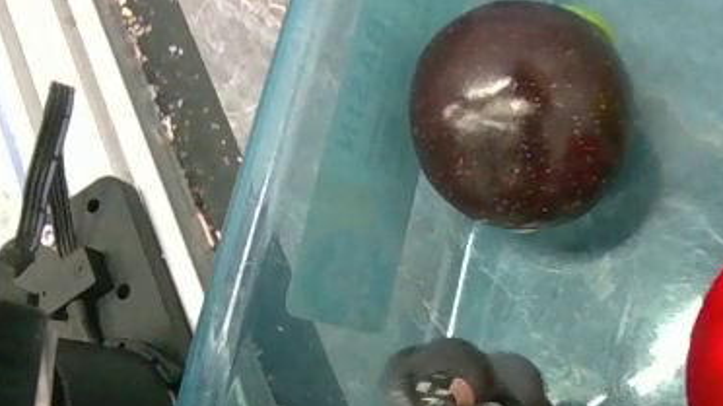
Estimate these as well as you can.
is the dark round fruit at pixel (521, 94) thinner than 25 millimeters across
No

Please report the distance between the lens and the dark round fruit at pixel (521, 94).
~222 millimeters

